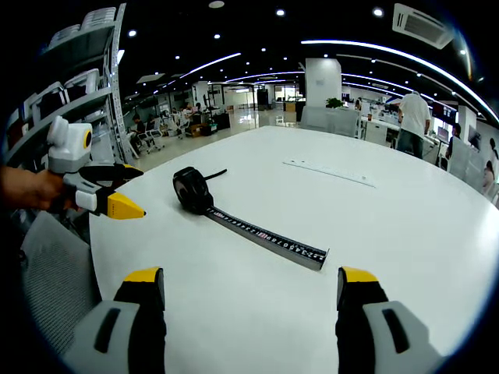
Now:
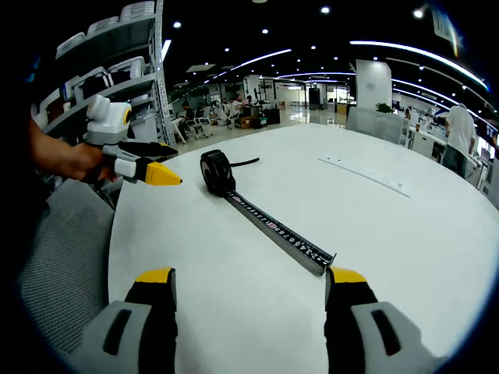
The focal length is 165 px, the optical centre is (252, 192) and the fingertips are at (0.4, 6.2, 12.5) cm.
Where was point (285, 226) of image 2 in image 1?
[276, 233]
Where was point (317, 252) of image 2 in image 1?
[311, 251]
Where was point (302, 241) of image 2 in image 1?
[295, 244]
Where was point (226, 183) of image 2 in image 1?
[204, 200]
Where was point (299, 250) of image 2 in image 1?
[295, 252]
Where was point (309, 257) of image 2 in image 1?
[306, 257]
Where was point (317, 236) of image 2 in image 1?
[305, 236]
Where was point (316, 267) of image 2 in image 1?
[314, 264]
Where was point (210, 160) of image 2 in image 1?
[186, 180]
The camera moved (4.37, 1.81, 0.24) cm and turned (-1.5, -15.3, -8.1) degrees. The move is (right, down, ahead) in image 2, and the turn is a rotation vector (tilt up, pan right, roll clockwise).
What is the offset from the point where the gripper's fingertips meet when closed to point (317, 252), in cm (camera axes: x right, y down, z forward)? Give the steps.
Same point in image 1: (311, 251)
Lens distortion: small
Without the rotation = (311, 251) rotated by (1.5, 15.3, 8.1) degrees = (356, 266)
Disparity in x = 356 - 317 = 39 px
Pixels from centre = 356 - 252 = 104 px
Depth = (focal length * move right - pixels from centre * move ahead) / disparity = (165 * 4.37 - 104 * 0.24) / 39 = (721.05 - 24.96) / 39 = 696.09 / 39 = 17.8 cm
Right of the camera ≈ 7.8 cm
Down from the camera ≈ 7.2 cm
Offset = (right, down, depth) - fingertips = (7.8, 7.2, 17.8) - (0.4, 6.2, 12.5) = (7.4, 1.0, 5.3) cm
Between the fingers? no
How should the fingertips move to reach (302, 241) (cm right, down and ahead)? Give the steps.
Same point in image 1: (295, 244)
Lens distortion: small
Without the rotation = (295, 244) rotated by (1.5, 15.3, 8.1) degrees = (337, 254)
Disparity in x = 337 - 302 = 35 px
Pixels from centre = 337 - 252 = 85 px
Depth = (focal length * move right - pixels from centre * move ahead) / disparity = (165 * 4.37 - 85 * 0.24) / 35 = (721.05 - 20.4) / 35 = 700.65 / 35 = 20.0 cm
Right of the camera ≈ 6.4 cm
Down from the camera ≈ 6.3 cm
Offset = (right, down, depth) - fingertips = (6.4, 6.3, 20.0) - (0.4, 6.2, 12.5) = (6.0, 0.1, 7.5) cm
Between the fingers? no
